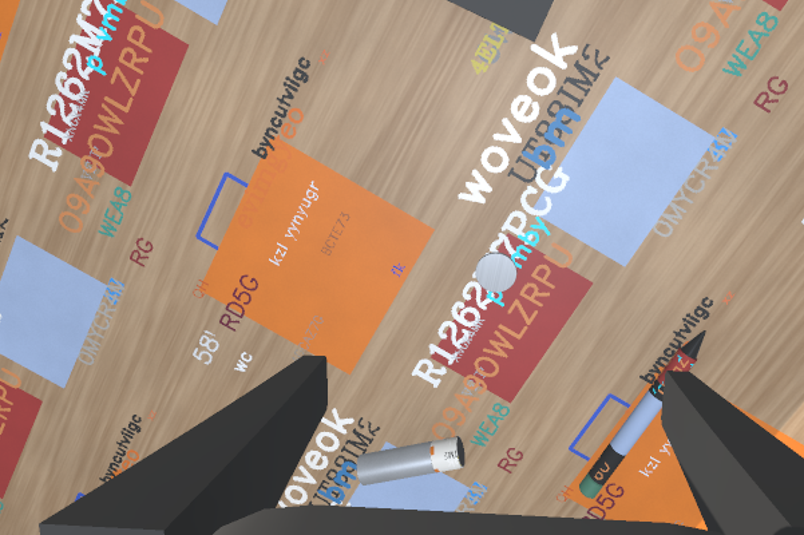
Question: what in-plane offset gets the end effector aligned with the battery located at (411, 460) in the wrist cam view
(in mm) Answer in a sentence.
Answer: Correction is 39 millimetres to the left and 85 millimetres down.

Question: Which is in closer range of the fingertips, the coin located at (495, 272) or the pen located at (637, 420)? Answer in a sentence.
Answer: My pick is the coin.

Question: left or right of the gripper, point (134, 181)? Answer in a sentence.
Answer: I'd say left.

Question: Compute the lateral displacement of point (645, 195) from the center of the fingertips. (in mm) Tell me briefly.
Answer: Approximately 62 millimetres to the right.

